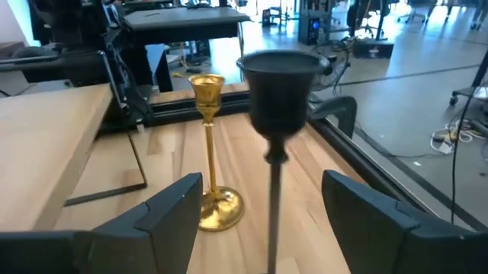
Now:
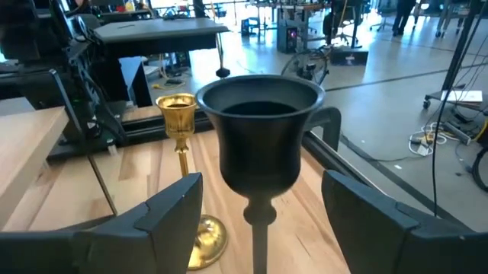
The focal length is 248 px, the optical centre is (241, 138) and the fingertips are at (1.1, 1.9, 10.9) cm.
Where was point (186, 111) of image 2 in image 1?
[214, 88]
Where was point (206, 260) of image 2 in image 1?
[223, 224]
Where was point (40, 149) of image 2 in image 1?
[94, 120]
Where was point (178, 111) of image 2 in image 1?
[207, 88]
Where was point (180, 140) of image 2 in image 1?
[207, 114]
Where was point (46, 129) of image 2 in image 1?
[97, 103]
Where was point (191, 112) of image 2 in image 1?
[218, 89]
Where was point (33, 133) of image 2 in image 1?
[86, 106]
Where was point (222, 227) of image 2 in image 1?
[239, 198]
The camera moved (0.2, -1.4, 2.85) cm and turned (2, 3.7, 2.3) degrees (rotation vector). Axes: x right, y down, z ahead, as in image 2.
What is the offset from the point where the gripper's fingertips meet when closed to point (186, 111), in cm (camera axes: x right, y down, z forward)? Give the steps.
Match in image 1: (214, 88)
Lens distortion: small
Without the rotation = (214, 88) rotated by (-2, -3.7, -2.3) degrees = (196, 98)
Parallax in y = 98 - 111 = -13 px
Pixels from centre = 98 - 138 = -40 px
Depth = (focal length * move down - pixels from centre * move ahead) / parallax = (248 * (-1.4) - (-40) * 2.85) / (-13) = (-347.2 - (-114)) / (-13) = -233.2 / (-13) = 17.9 cm
Right of the camera = (x - centre x) * depth / focal length = (186 - 241) * 17.9 / 248 = -4.0 cm
Down from the camera = (y - centre y) * depth / focal length = (111 - 138) * 17.9 / 248 = -1.9 cm
Offset = (right, down, depth) - fingertips = (-4.0, -1.9, 17.9) - (1.1, 1.9, 10.9) = (-5.1, -3.8, 7.0) cm
Between the fingers? no
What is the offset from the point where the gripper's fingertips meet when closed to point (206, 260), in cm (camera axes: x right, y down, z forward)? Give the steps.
Match in image 1: (223, 224)
Lens distortion: small
Without the rotation = (223, 224) rotated by (-2, -3.7, -2.3) degrees = (210, 235)
Parallax in y = 235 - 260 = -25 px
Pixels from centre = 235 - 138 = 97 px
Depth = (focal length * move down - pixels from centre * move ahead) / parallax = (248 * (-1.4) - 97 * 2.85) / (-25) = (-347.2 - 276.45) / (-25) = -623.65 / (-25) = 24.9 cm
Right of the camera = (x - centre x) * depth / focal length = (206 - 241) * 24.9 / 248 = -3.5 cm
Down from the camera = (y - centre y) * depth / focal length = (260 - 138) * 24.9 / 248 = 12.2 cm
Offset = (right, down, depth) - fingertips = (-3.5, 12.2, 24.9) - (1.1, 1.9, 10.9) = (-4.6, 10.3, 14.0) cm
Between the fingers? no
